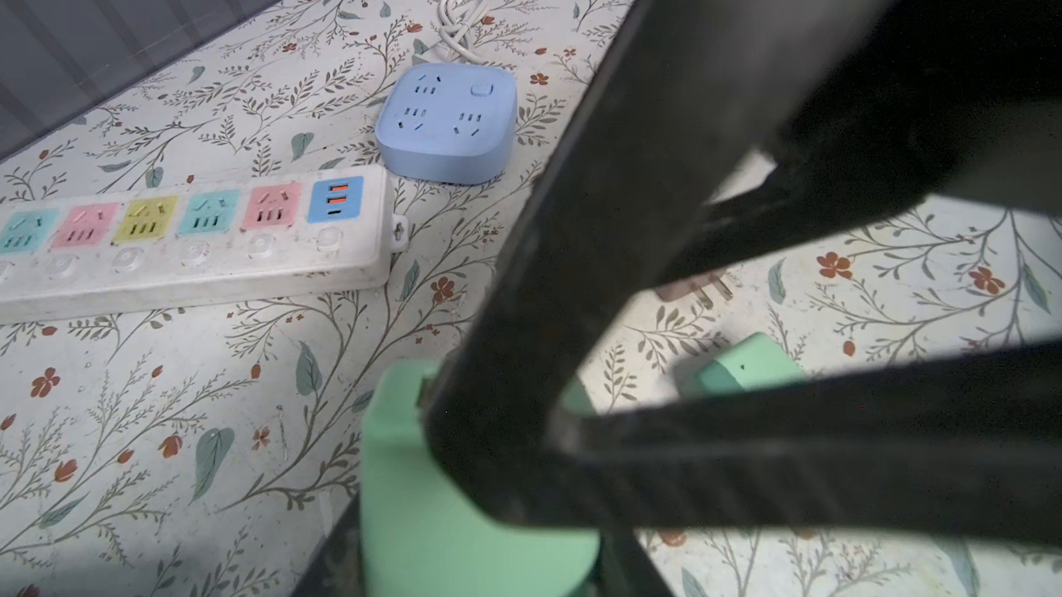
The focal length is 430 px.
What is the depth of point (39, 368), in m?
0.265
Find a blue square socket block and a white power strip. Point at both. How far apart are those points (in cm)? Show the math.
Blue square socket block: at (447, 123), depth ≈ 31.0 cm
White power strip: at (141, 245), depth ≈ 27.2 cm
Gap in the image plane ≈ 20.7 cm
Depth gap = 31.0 - 27.2 = 3.8 cm
Straight-line distance = sqrt(gap in the image plane^2 + depth gap^2) = sqrt(20.7^2 + 3.8^2) = 21.0 cm
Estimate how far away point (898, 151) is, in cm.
8.1
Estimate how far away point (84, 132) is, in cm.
38.8
